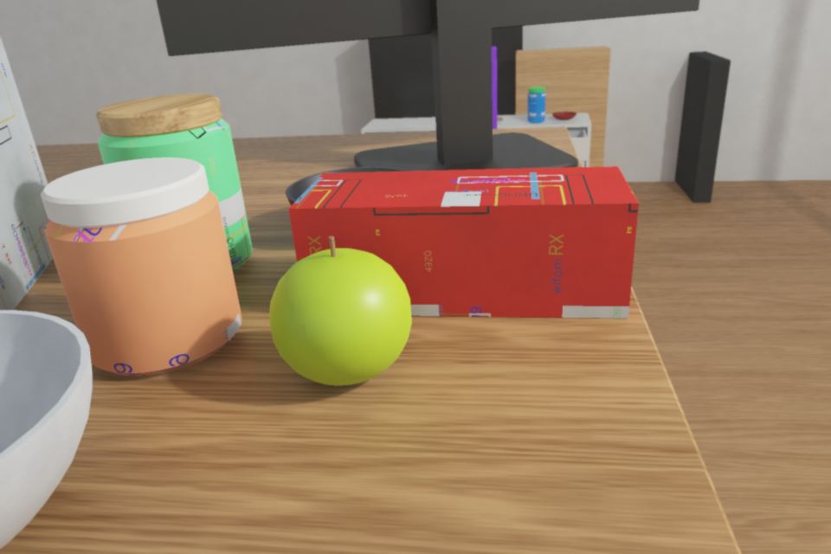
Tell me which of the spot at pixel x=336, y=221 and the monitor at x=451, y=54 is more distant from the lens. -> The monitor at x=451, y=54.
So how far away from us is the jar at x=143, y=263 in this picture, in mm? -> 313 millimeters.
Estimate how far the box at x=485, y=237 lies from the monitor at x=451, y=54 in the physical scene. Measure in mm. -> 328 millimeters.
